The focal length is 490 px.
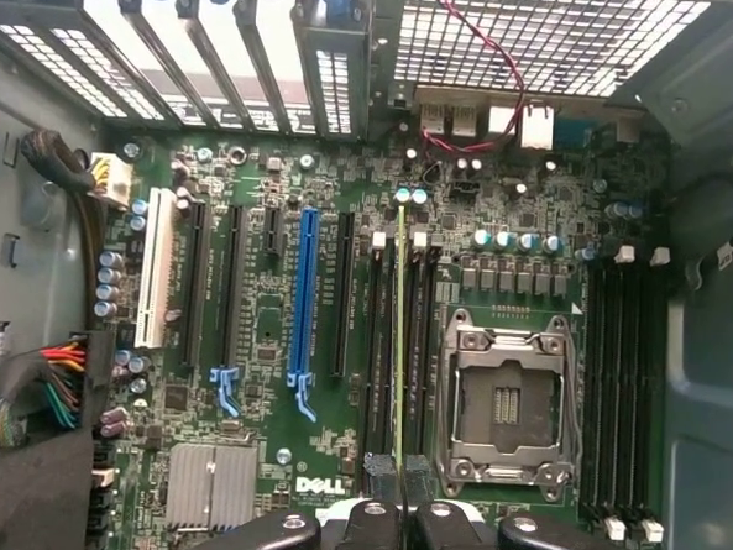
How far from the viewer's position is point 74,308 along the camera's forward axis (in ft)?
0.860

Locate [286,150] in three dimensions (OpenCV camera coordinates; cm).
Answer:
(-4.6, -7.2, 28.2)

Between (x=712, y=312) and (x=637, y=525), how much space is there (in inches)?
4.69

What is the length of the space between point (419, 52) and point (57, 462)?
0.244 metres

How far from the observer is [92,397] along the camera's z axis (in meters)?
0.248

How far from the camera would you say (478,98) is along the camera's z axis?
25.6 cm

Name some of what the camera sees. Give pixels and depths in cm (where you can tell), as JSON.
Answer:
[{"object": "empty CPU socket", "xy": [509, 408], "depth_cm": 26.7}, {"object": "motherboard", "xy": [351, 470], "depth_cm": 26.3}, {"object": "ram", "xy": [399, 334]}]

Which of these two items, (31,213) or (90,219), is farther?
(90,219)

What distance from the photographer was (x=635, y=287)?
0.899ft

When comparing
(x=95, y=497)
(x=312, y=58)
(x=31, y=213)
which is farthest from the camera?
(x=95, y=497)

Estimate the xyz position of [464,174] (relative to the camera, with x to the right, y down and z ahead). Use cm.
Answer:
(5.6, -5.7, 28.0)

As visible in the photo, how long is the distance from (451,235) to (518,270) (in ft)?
0.140

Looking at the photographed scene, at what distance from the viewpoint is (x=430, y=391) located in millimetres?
267

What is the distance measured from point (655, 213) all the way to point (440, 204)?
0.127 metres

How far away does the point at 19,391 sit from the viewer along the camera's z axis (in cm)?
20.3

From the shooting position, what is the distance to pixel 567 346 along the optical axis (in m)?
0.269

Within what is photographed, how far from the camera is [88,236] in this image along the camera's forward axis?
0.265 meters

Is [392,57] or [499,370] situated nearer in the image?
[392,57]
